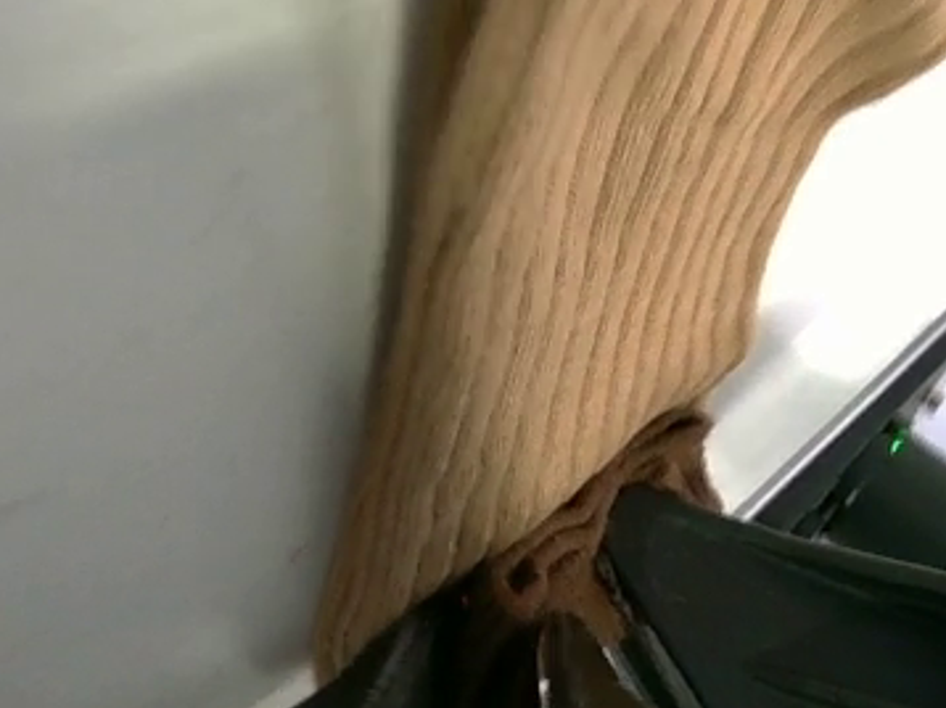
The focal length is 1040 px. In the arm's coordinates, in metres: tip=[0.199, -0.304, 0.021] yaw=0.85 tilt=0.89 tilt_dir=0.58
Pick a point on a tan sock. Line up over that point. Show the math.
Tan sock: at (683, 22)
Where the gripper would land: (488, 628)
Offset right in the image: about 0.043 m
Offset up in the image: about 0.071 m
Image right, in the arm's axes = (cos(yaw), sin(yaw)) = (cos(0.85), sin(0.85)) = (0.660, 0.751)
Image up, in the arm's axes = (-sin(yaw), cos(yaw)) = (-0.751, 0.660)
Move = offset right * image right + offset up * image up = 0.043 * (0.660, 0.751) + 0.071 * (-0.751, 0.660) = (-0.025, 0.079) m
Target = tip + move = (0.199, -0.304) + (-0.025, 0.079) = (0.174, -0.225) m
Distance to move = sqrt((-0.025)^2 + 0.079^2) = 0.083 m
Lined up already (within 0.02 m)? 0.083 >= 0.02, so no
